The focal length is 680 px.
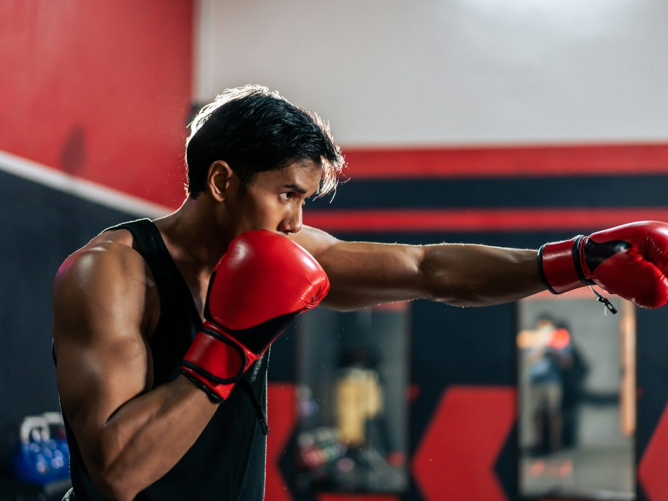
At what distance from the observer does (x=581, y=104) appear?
4.44 m

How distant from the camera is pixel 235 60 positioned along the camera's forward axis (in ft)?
16.2

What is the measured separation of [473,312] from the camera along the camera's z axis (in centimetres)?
435

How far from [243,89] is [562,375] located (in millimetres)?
3098

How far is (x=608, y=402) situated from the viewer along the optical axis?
4075 mm

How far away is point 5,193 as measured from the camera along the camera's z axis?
2.93m

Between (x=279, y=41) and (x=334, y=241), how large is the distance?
337 centimetres

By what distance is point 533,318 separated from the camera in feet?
13.8

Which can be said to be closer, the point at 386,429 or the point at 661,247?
the point at 661,247

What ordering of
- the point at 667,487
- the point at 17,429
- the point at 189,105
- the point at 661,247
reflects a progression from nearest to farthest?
the point at 661,247, the point at 17,429, the point at 667,487, the point at 189,105

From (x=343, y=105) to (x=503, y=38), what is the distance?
1174mm

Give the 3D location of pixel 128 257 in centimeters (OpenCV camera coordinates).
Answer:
(-41, 1, 137)

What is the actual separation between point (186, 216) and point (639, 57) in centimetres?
387

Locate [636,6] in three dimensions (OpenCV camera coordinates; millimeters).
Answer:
(1995, -1607, 4446)

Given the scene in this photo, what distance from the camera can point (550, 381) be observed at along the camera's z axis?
13.6 feet

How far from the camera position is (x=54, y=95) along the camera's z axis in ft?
10.7

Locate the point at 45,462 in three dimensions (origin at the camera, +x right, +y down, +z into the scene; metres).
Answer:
(-1.20, 0.88, 2.83)

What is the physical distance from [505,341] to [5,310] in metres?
2.85

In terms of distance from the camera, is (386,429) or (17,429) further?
(386,429)

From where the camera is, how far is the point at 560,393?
4106 mm

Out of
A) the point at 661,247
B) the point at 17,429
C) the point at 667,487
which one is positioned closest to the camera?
the point at 661,247

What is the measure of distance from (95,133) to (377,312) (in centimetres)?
199
